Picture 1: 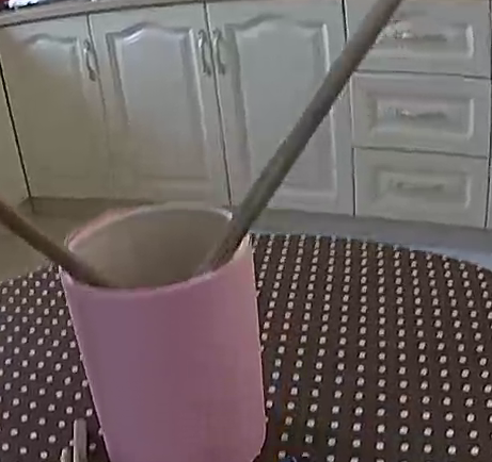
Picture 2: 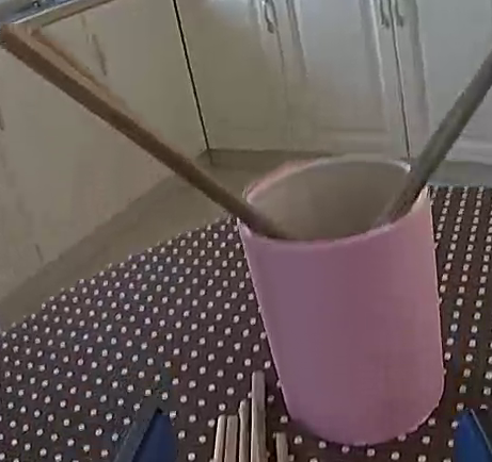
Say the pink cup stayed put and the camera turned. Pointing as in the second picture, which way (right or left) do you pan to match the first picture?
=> right
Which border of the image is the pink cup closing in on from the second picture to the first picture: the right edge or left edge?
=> left edge
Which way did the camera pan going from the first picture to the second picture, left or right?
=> left
